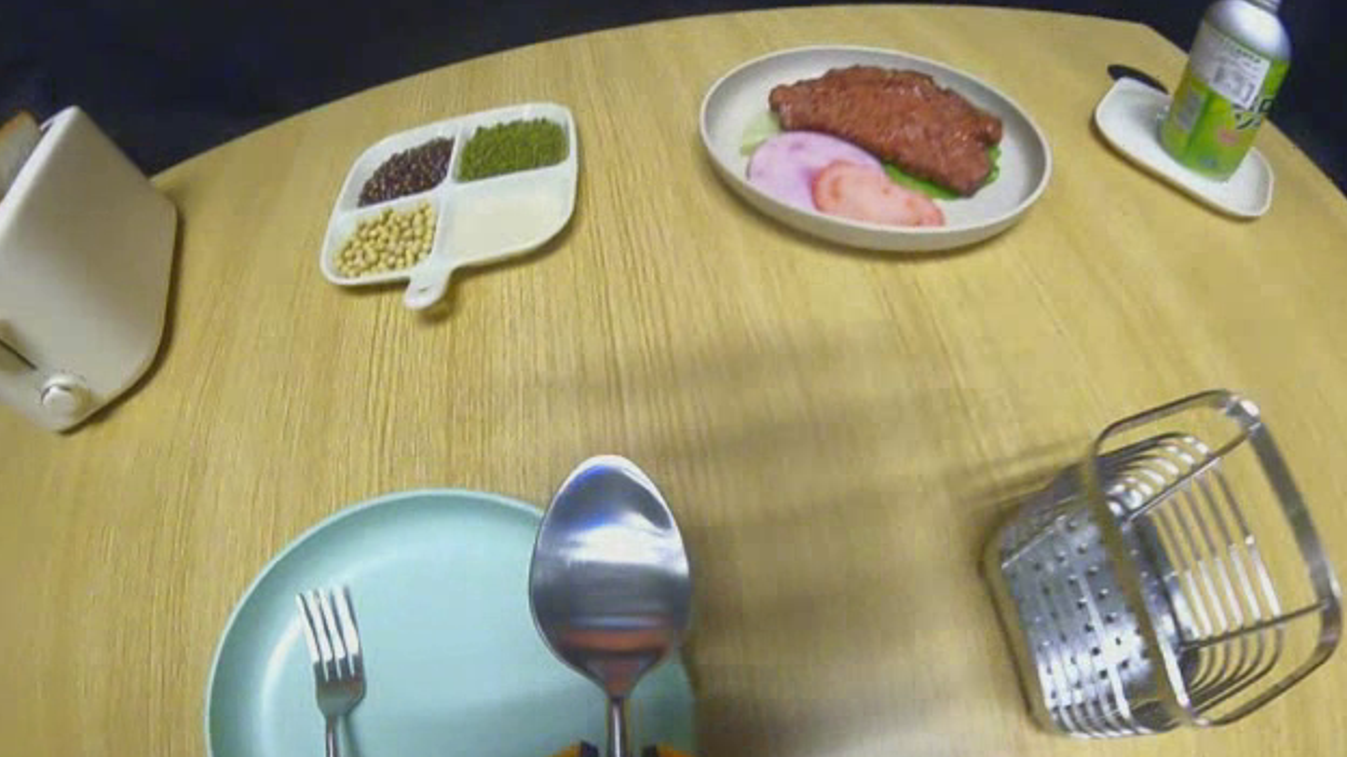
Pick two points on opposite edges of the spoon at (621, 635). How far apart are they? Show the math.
True size ~ 3.4 cm
Edge pixels: (562, 659), (690, 608)
Size in pixels = sqrt((690 - 562)**2 + (659 - 608)**2) = 138 px
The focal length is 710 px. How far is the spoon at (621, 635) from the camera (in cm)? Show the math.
Distance = focal length * true size / size in pixels = 710 * 3.4 / 138 = 17.5 cm
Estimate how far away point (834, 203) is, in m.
0.337
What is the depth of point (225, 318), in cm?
42.7
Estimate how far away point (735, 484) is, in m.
0.297
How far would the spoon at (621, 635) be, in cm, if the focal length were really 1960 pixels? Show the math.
Distance = focal length * true size / size in pixels = 1960 * 3.4 / 138 = 48.3 cm
